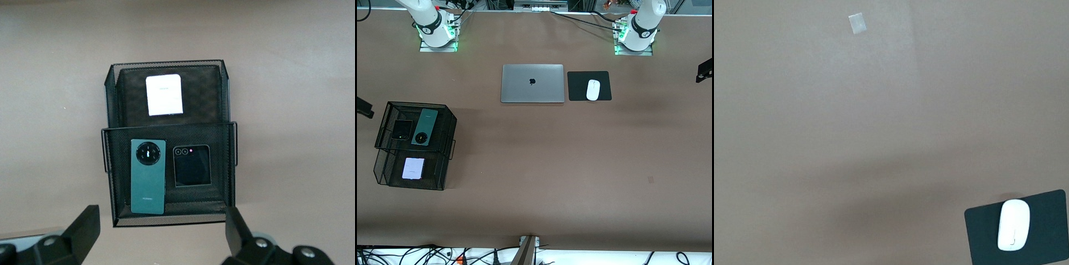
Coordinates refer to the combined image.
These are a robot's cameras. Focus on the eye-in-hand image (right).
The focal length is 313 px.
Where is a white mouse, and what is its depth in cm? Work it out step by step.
Pixel: (1015, 226)
Edges: (999, 223), (1029, 227)
Size in pixels = √((1029 − 999)² + (227 − 223)²) = 30 px
True size ≈ 5.9 cm
Distance = focal length × true size / size in pixels = 313 × 5.9 / 30 = 61.6 cm
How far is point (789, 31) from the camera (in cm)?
53.9
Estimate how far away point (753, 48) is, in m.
0.545
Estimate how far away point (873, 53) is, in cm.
55.0
